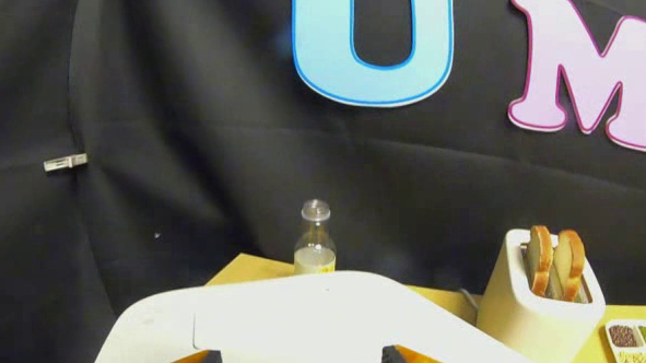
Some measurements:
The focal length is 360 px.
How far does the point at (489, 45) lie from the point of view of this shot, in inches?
Approx. 19.6 in.
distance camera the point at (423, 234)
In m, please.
Approx. 0.612 m.
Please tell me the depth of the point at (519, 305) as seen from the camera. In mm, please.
Approx. 304 mm.
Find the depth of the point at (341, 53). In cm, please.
Approx. 55.4 cm.
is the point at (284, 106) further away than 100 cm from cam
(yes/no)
No.
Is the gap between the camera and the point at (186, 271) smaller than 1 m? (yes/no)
Yes.
